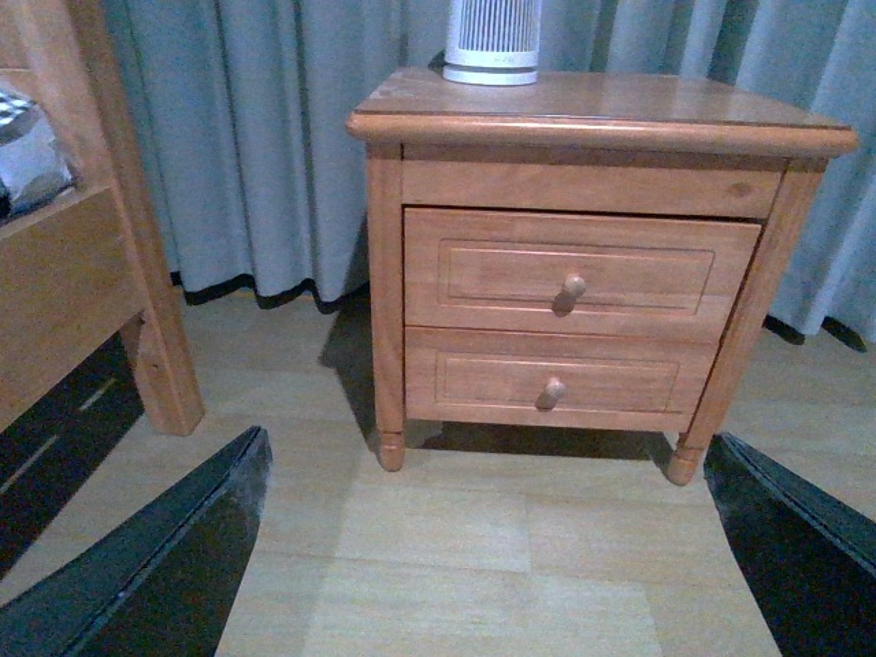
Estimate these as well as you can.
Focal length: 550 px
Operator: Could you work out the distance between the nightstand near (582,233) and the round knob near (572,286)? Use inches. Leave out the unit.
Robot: 2.2
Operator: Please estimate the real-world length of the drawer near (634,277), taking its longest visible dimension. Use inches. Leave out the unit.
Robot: 13.6
